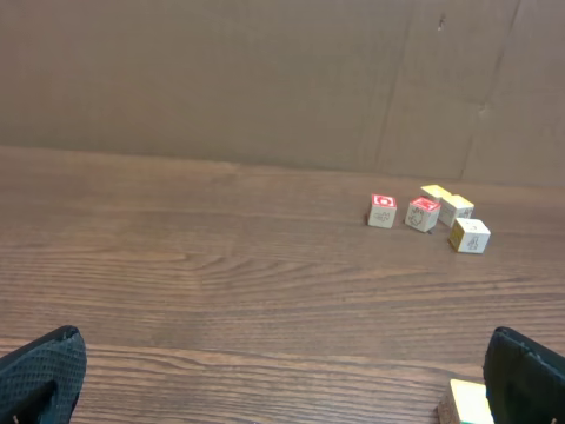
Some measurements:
In a straight line, how far is the pale block located at (x=384, y=206) from the fingertips, in centimetres? Round it. Leave out the unit.
39
